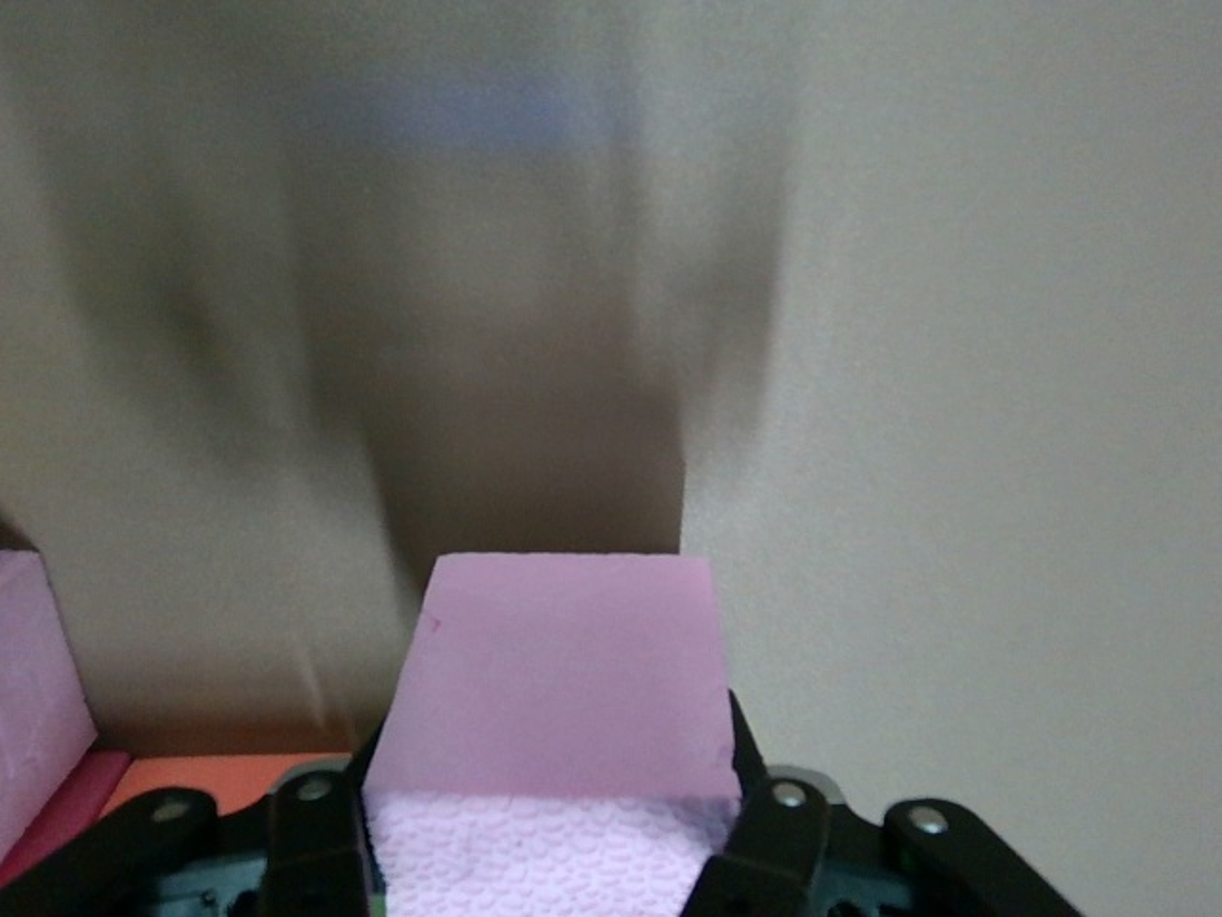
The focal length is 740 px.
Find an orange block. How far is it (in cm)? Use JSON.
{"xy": [235, 778], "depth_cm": 20.9}
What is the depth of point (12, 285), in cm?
14.9
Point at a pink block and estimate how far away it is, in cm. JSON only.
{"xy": [566, 673], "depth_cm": 13.1}
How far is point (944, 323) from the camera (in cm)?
16.6
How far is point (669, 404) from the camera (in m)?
0.171
